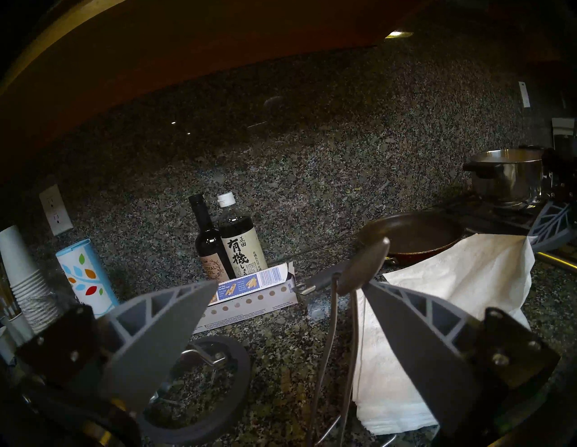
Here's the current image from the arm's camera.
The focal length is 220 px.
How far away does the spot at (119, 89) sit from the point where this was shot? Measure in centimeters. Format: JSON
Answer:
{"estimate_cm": 34}
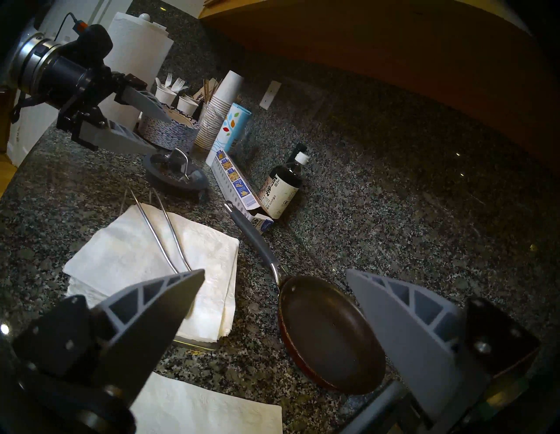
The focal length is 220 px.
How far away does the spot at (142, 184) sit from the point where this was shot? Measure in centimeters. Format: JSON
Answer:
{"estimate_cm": 42}
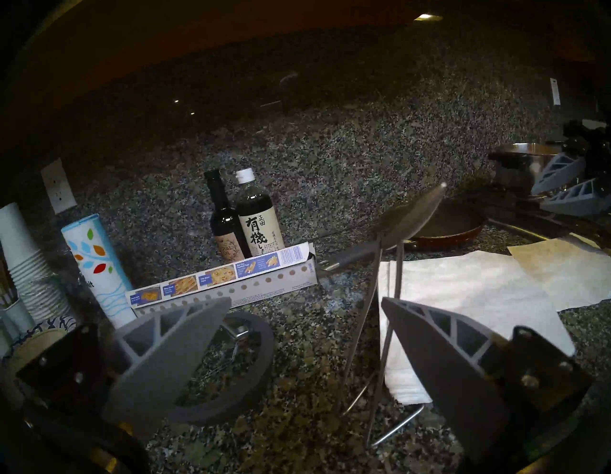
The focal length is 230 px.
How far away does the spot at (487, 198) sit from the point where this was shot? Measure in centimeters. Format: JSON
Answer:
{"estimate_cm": 50}
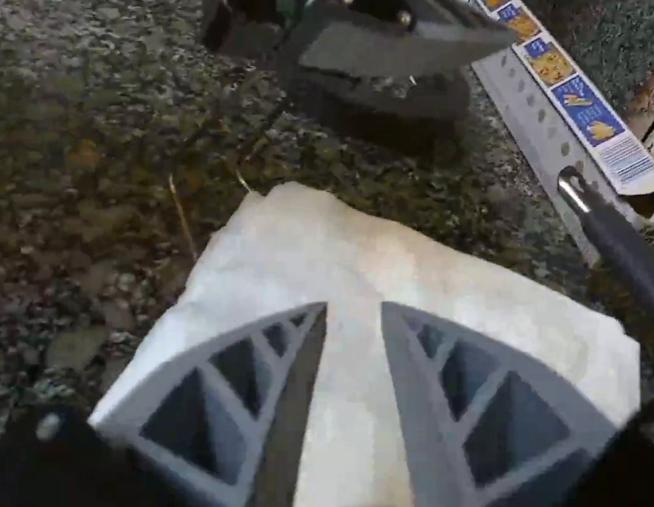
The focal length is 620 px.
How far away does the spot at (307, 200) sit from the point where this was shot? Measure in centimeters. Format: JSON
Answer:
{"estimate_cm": 26}
